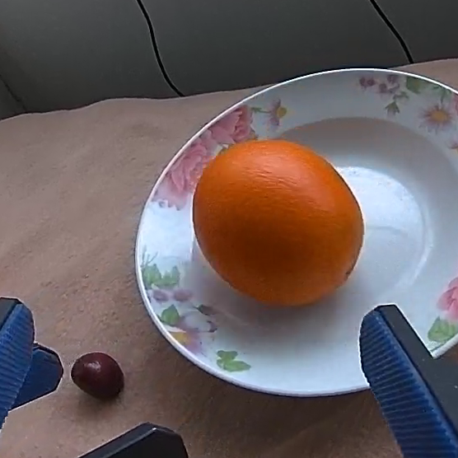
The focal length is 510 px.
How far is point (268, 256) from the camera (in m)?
0.19
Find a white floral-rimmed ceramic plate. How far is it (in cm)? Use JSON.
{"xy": [429, 165], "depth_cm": 22.7}
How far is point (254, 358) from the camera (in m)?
0.19
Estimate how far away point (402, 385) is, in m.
0.09
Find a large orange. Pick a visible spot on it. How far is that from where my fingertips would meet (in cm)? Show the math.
Where the fingertips would meet: pixel (197, 315), depth ~ 12.9 cm
Large orange: pixel (278, 221), depth ~ 18.8 cm
Forward = object depth - fingertip depth = 18.8 - 12.9 = 5.9 cm
Right of the fingertips ~ 3.1 cm
Down from the fingertips ~ -1.9 cm
Distance = sqrt(forward**2 + right**2 + down**2) = sqrt(5.9**2 + 3.1**2 + (-1.9)**2) = 6.9 cm
